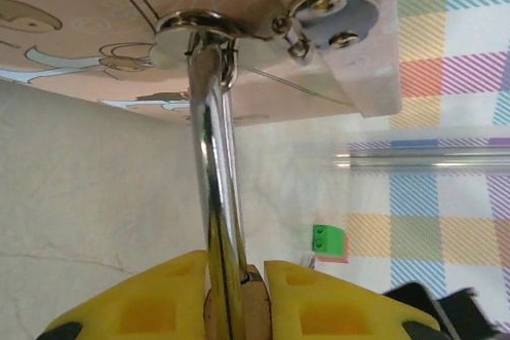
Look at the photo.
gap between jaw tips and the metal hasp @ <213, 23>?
5.9 centimeters
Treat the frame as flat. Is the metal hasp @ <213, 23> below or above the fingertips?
above
